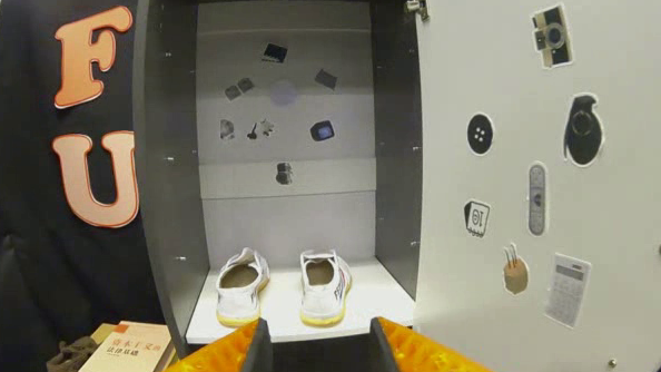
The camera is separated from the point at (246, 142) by 67.3 cm.
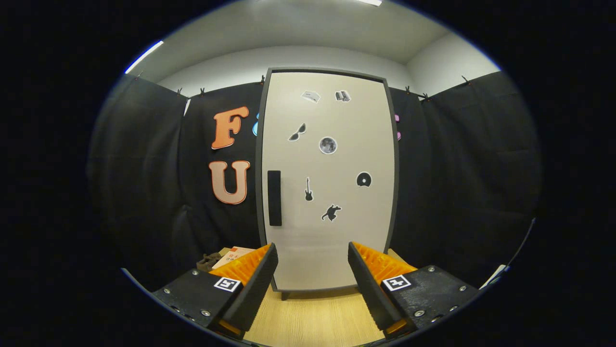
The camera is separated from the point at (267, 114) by 34.2 cm.
